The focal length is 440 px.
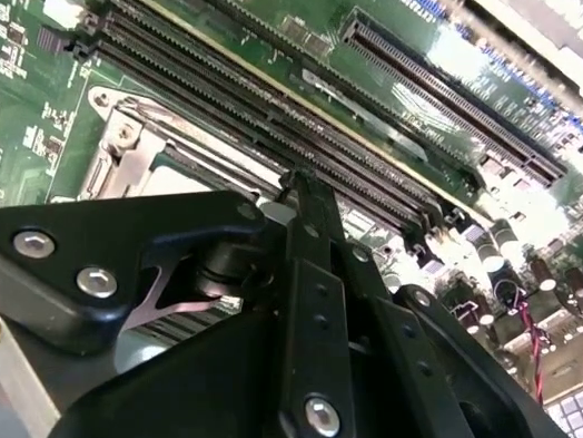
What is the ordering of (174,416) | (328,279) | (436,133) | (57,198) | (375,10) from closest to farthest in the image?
1. (174,416)
2. (328,279)
3. (375,10)
4. (436,133)
5. (57,198)

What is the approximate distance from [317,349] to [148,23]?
0.377ft

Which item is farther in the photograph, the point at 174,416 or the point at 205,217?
the point at 205,217

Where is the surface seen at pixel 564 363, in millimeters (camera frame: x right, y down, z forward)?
(114, 61, 186)

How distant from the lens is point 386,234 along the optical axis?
0.184 m

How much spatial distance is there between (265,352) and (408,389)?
26 millimetres

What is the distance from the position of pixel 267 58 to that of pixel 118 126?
0.212 ft

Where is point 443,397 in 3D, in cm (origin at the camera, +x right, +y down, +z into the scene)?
(2.7, 3.2, 8.0)

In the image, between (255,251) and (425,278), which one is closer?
(255,251)

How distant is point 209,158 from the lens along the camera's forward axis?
0.537ft

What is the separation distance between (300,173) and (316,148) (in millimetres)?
12

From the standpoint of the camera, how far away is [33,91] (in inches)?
6.16

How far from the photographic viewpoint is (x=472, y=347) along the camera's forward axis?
11.0 cm

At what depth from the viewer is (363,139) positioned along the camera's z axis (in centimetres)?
12.5

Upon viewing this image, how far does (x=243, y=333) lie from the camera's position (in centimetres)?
8.2

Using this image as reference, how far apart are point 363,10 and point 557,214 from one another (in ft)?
0.359

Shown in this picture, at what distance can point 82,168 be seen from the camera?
0.174 meters

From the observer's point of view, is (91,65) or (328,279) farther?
(91,65)

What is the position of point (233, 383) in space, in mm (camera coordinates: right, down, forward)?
(-10, 27, 71)

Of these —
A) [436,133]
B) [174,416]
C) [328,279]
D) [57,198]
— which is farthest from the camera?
[57,198]

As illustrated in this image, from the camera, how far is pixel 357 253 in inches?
5.02

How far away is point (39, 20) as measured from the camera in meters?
0.142
